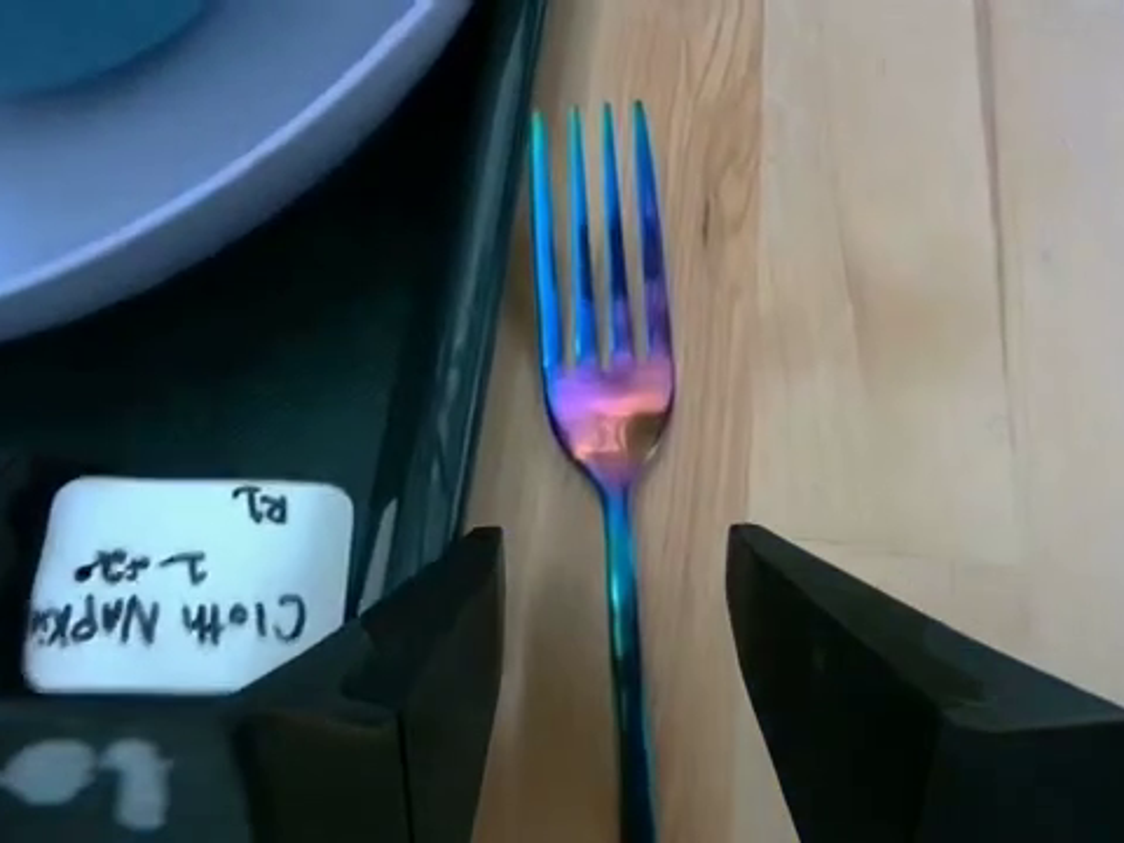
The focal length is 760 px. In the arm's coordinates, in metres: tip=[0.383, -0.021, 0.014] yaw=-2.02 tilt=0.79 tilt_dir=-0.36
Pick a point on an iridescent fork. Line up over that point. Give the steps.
Iridescent fork: at (614, 446)
Where the gripper would land: (625, 586)
Offset right in the picture: about -0.001 m
Offset up in the picture: about 0.024 m
Picture right, in the arm's axes = (cos(yaw), sin(yaw)) = (cos(-2.02), sin(-2.02)) = (-0.434, -0.901)
Picture up, in the arm's axes = (-sin(yaw), cos(yaw)) = (0.901, -0.434)
Move = offset right * picture right + offset up * picture up = -0.001 * (-0.434, -0.901) + 0.024 * (0.901, -0.434) = (0.022, -0.010) m
Goal = tip + move = (0.383, -0.021) + (0.022, -0.010) = (0.405, -0.031) m
Length of the move = sqrt(0.022^2 + (-0.010)^2) = 0.024 m
Lined up before moving (within 0.02 m)? 0.024 >= 0.02, so no
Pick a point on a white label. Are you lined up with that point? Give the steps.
White label: at (188, 619)
Where the gripper would land: (625, 586)
Offset right in the picture: about -0.065 m
Offset up in the picture: about -0.007 m
Picture right, in the arm's axes = (cos(yaw), sin(yaw)) = (cos(-2.02), sin(-2.02)) = (-0.434, -0.901)
Picture up, in the arm's axes = (-sin(yaw), cos(yaw)) = (0.901, -0.434)
Move = offset right * picture right + offset up * picture up = -0.065 * (-0.434, -0.901) + (-0.007) * (0.901, -0.434) = (0.022, 0.062) m
Goal = tip + move = (0.383, -0.021) + (0.022, 0.062) = (0.405, 0.041) m
Length of the move = sqrt(0.022^2 + 0.062^2) = 0.066 m
Lined up (within 0.02 m)? 0.066 >= 0.02, so no
